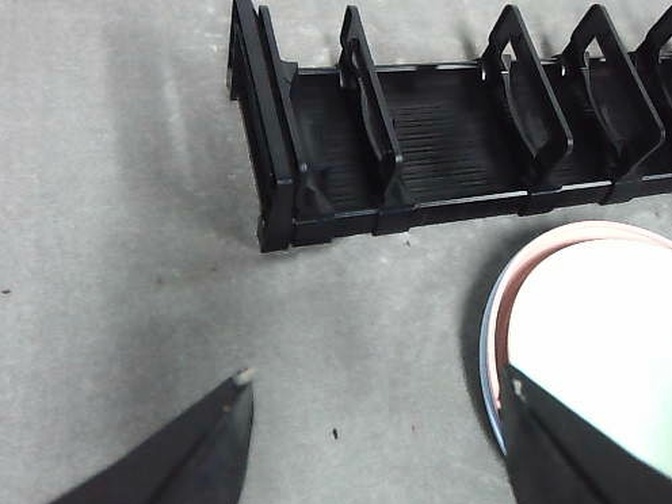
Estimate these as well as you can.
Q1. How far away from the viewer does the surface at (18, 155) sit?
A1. 35.3 cm

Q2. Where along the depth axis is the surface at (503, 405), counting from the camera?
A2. 11.1 cm

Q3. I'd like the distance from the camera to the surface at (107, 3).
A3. 40.5 cm

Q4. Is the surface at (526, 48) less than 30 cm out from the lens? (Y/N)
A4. N

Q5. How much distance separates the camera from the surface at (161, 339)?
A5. 32.9 cm

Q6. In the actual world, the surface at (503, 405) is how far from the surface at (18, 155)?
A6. 32.8 cm

